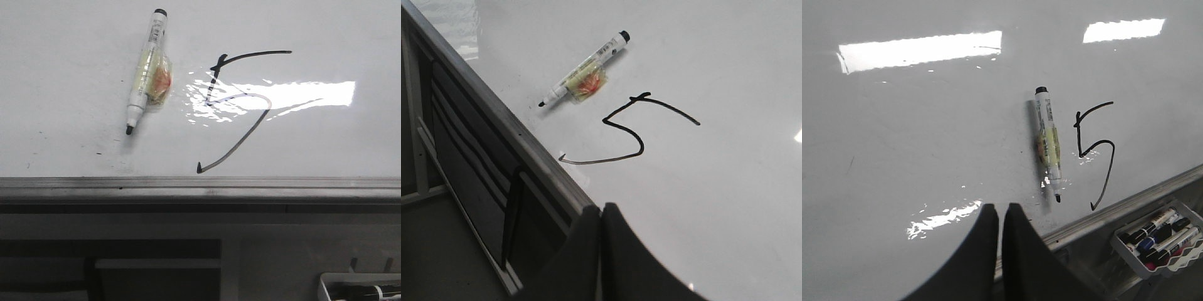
How far is the grey tray at 1159,241 to the surface at 975,200? Measure in centimetres.

40.8

Give the depth of the grey tray at 1159,241 relative to the camera. Measure in centimetres.

54.8

Give the depth of the surface at 1125,44 relative to the camera. Measure in centimetres.

43.3

I want the one farther from the camera, the surface at 870,286 or the surface at 1088,44.

surface at 1088,44

Checking: how far is the surface at 975,200 from my camera right now? Measure in centimetres.

30.0

